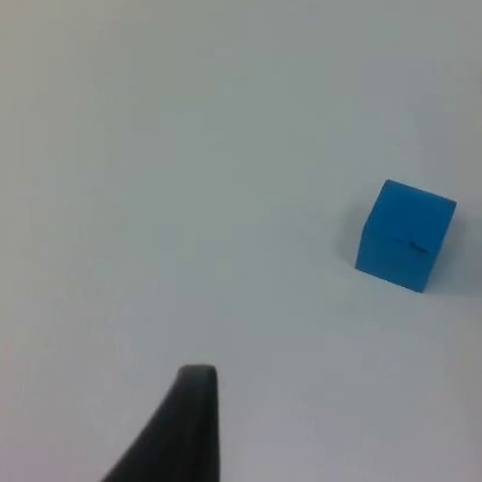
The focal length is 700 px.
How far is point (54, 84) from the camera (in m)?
0.61
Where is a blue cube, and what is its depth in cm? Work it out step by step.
Location: (408, 221)
Opposite edges: (386, 279), (419, 190)
Size in the image = sqrt((419 - 386)^2 + (279 - 190)^2) = 95 px
Actual size: about 6.4 cm
Distance = focal length * actual size / size in the image = 700 * 6.4 / 95 = 47.2 cm
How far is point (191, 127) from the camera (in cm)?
57.8
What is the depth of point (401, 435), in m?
0.42
